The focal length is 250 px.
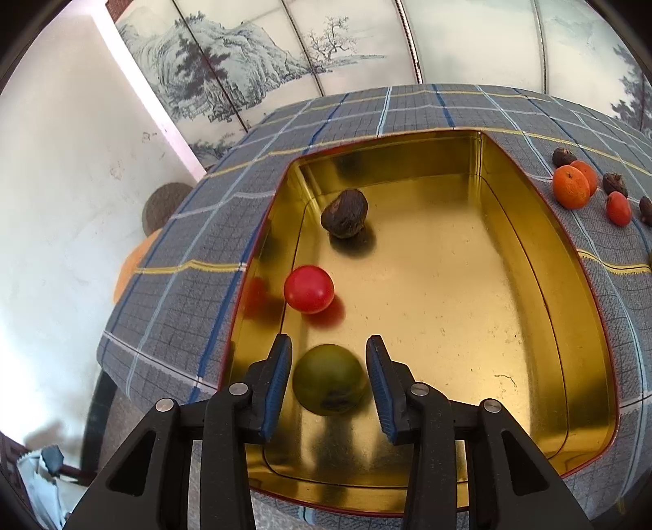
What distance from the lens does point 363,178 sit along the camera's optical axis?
21.5 centimetres

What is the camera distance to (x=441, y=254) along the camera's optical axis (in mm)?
160

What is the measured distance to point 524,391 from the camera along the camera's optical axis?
92mm

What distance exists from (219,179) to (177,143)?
4.652ft

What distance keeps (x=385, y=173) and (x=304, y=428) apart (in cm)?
21.0

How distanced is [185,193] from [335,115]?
136.9cm

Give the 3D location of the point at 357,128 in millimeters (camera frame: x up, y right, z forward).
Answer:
(220, 46, 327)

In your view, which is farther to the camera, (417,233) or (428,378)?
(417,233)

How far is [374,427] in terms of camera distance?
0.371 feet

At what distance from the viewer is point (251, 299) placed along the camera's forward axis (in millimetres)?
134

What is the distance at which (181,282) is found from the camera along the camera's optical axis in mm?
237

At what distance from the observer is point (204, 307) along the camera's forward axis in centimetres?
20.5

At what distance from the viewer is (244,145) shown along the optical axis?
45.6cm

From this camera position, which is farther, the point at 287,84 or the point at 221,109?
the point at 221,109

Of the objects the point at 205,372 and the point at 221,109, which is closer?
the point at 205,372

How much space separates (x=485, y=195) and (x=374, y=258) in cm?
11.7

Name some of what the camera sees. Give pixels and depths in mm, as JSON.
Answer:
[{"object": "red fruit", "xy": [309, 288], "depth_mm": 146}, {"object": "gold tin", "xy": [530, 261], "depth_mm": 126}, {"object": "green fruit", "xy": [329, 379], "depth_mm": 101}, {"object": "brown fruit", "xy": [344, 213], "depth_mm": 178}]

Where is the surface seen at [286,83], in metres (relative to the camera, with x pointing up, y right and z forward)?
(0.906, -0.190, 0.913)
